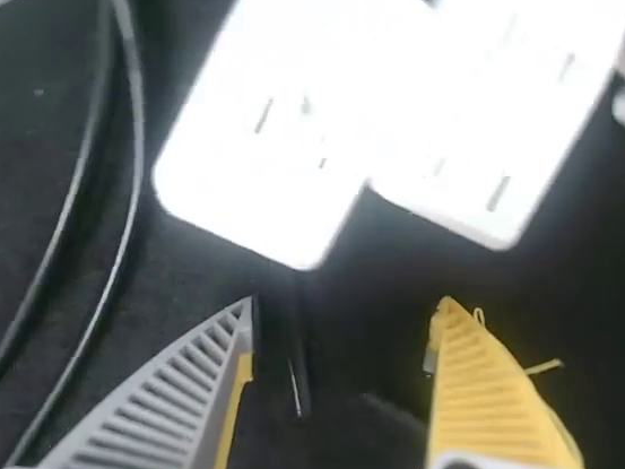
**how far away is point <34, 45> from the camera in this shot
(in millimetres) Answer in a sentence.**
From the viewpoint of this photo, point <34, 45> is 100 millimetres away.

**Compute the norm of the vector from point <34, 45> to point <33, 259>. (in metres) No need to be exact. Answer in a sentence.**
The 3D distance between point <34, 45> and point <33, 259> comes to 0.04 metres.

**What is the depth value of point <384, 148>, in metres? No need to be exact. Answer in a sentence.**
In this image, the depth of point <384, 148> is roughly 0.09 metres.

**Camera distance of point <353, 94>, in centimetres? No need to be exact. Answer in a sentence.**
Along the camera's viewing axis, point <353, 94> is 8 centimetres out.

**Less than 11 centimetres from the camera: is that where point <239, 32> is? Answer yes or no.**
Yes

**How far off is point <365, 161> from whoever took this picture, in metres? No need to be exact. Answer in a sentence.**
The camera sees point <365, 161> at a depth of 0.09 metres.

